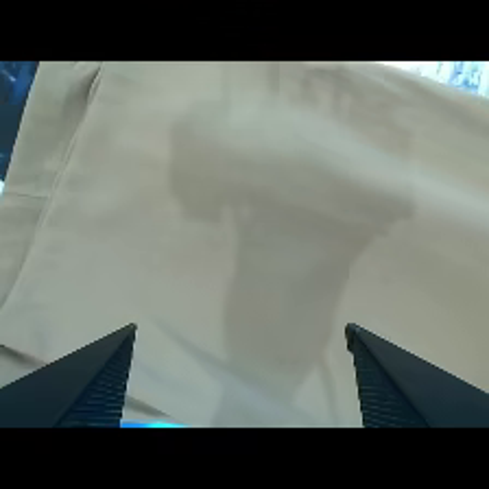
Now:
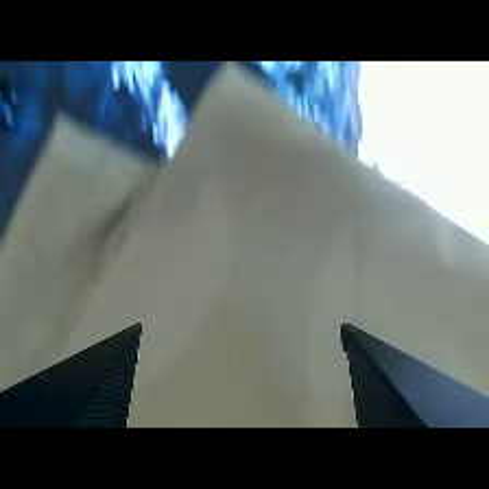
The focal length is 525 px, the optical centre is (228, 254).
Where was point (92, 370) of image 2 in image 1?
on the gripper
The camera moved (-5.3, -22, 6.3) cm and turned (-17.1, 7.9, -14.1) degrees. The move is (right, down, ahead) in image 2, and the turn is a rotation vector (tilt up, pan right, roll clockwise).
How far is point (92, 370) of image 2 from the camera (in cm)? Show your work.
Same point in image 1: it moves with the camera, so can't triangulate
Estimated depth ≈ 12.3 cm
